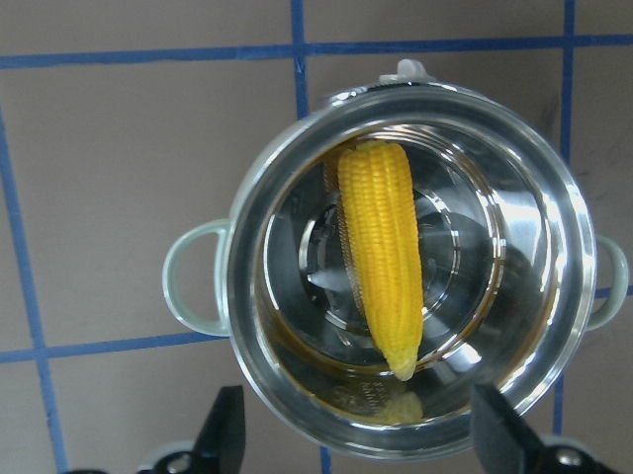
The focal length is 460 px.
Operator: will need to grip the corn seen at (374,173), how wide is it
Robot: 4.8 cm
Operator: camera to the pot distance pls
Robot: 34.8 cm
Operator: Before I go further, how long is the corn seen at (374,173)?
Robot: 17.7 cm
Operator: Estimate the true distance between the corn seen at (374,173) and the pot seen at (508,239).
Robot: 12.3 cm
